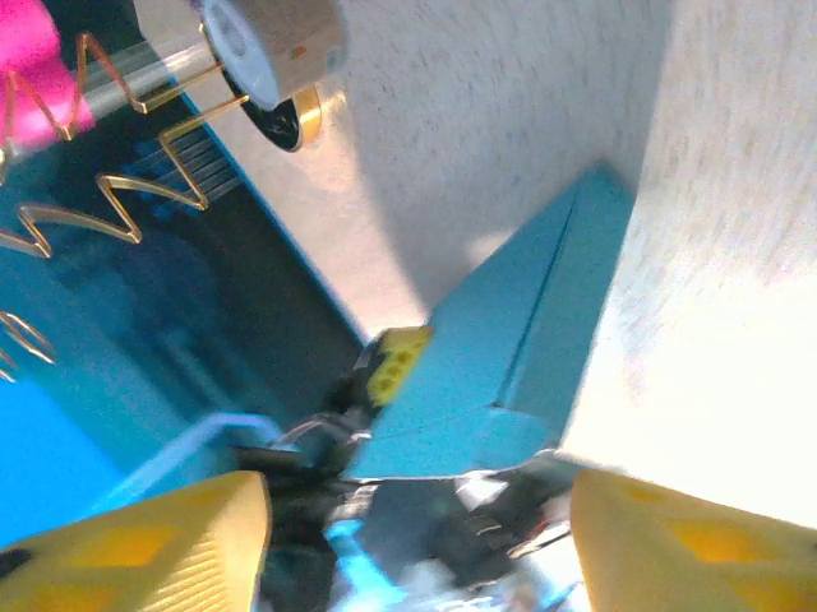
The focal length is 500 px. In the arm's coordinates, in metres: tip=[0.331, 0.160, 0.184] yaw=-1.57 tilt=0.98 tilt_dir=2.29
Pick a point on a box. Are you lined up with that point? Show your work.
Box: pixel (511, 357)
Spot straight below the gripper: right of the picture
Error right in the picture: about -0.025 m
Error up in the picture: about -0.082 m
Picture right, in the arm's axes = (cos(yaw), sin(yaw)) = (cos(-1.57), sin(-1.57)) = (0.001, -1.000)
Picture up, in the arm's axes = (-sin(yaw), cos(yaw)) = (1.000, 0.001)
Move = error right * picture right + error up * picture up = -0.025 * (0.001, -1.000) + (-0.082) * (1.000, 0.001) = (-0.082, 0.025) m
Target = tip + move = (0.331, 0.160) + (-0.082, 0.025) = (0.249, 0.185) m
Distance to move = sqrt((-0.082)^2 + 0.025^2) = 0.086 m
Lined up (within 0.02 m)? 0.086 >= 0.02, so no
